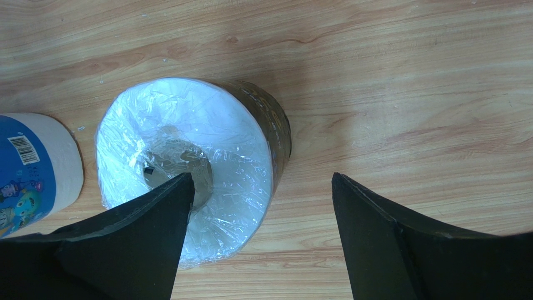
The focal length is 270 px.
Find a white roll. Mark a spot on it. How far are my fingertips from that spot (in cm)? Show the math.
Where the fingertips would meet: pixel (261, 180), depth ≈ 14.9 cm
White roll: pixel (178, 127), depth ≈ 12.8 cm
Ahead = object depth - fingertip depth = 12.8 - 14.9 = -2.1 cm
Right of the fingertips ≈ -4.0 cm
Down from the fingertips ≈ -2.7 cm
Distance = sqrt(ahead^2 + right^2 + down^2) = sqrt((-2.1)^2 + (-4.0)^2 + (-2.7)^2) = 5.3 cm
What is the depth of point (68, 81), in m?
0.258
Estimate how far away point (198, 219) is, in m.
0.134
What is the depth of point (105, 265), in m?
0.067
